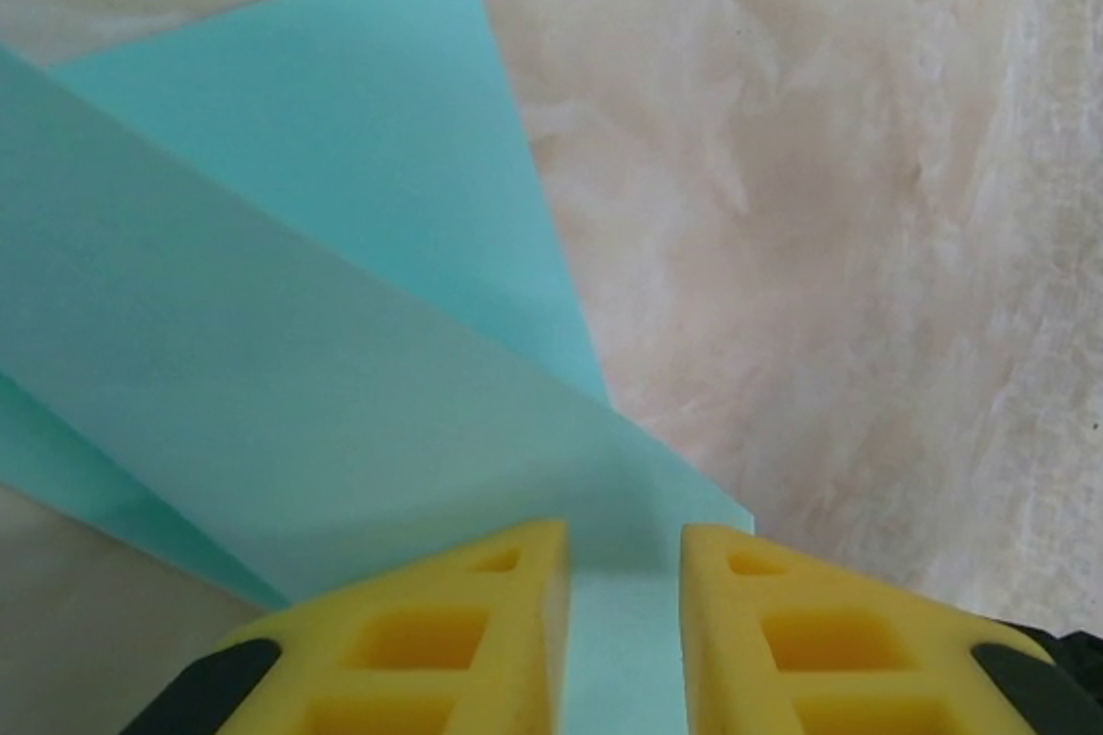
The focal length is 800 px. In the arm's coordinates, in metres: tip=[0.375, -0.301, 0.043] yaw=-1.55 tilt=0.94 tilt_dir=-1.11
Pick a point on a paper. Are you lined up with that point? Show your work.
Paper: pixel (334, 429)
Going straight down, the gripper lands at: (597, 548)
Offset right in the image: about -0.029 m
Offset up in the image: about 0.020 m
Image right, in the arm's axes = (cos(yaw), sin(yaw)) = (cos(-1.55), sin(-1.55)) = (0.021, -1.000)
Image up, in the arm's axes = (-sin(yaw), cos(yaw)) = (1.000, 0.021)
Move = offset right * image right + offset up * image up = -0.029 * (0.021, -1.000) + 0.020 * (1.000, 0.021) = (0.019, 0.029) m
Goal = tip + move = (0.375, -0.301) + (0.019, 0.029) = (0.394, -0.272) m
Length of the move = sqrt(0.019^2 + 0.029^2) = 0.035 m
Lined up (within 0.02 m)? 0.035 >= 0.02, so no
